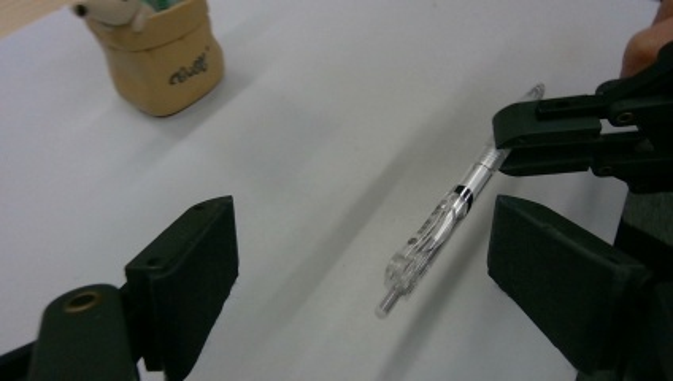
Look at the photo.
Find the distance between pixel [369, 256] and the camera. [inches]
It's about 8.8 inches away.
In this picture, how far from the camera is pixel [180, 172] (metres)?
Roughly 0.245 metres from the viewpoint.
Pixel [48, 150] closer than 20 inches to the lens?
yes
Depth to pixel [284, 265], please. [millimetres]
It's about 216 millimetres away.
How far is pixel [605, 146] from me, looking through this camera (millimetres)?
Maybe 160 millimetres.
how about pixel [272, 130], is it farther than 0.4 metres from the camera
no
